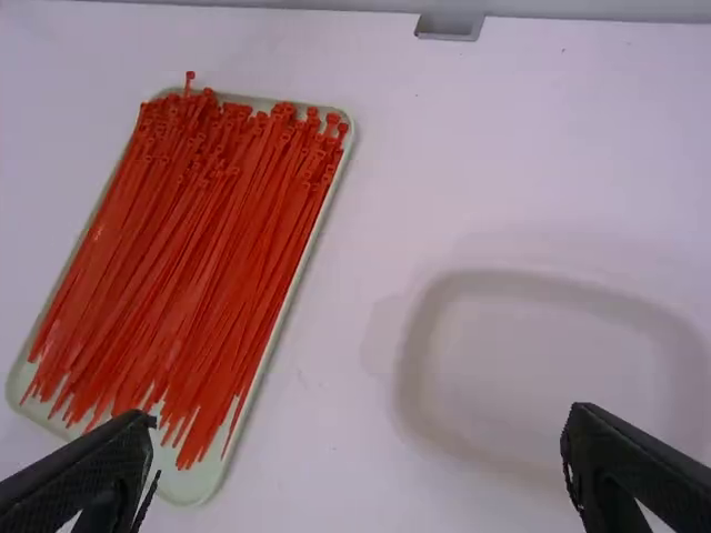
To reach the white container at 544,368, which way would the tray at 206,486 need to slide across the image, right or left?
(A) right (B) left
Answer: (A) right
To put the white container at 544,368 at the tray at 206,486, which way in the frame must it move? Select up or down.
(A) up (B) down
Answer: (B) down
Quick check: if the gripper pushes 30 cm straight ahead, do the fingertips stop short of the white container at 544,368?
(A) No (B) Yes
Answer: (A) No
